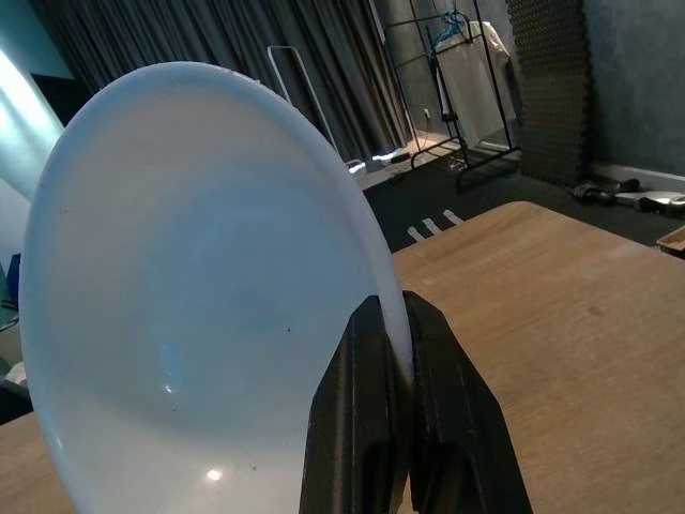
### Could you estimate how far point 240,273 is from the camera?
About 138 mm

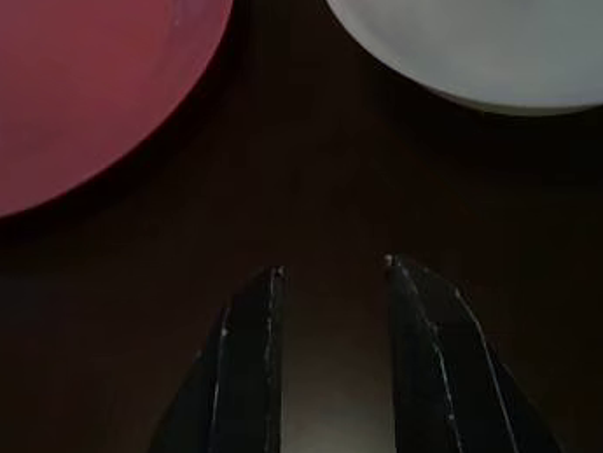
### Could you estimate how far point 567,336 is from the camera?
About 219 mm

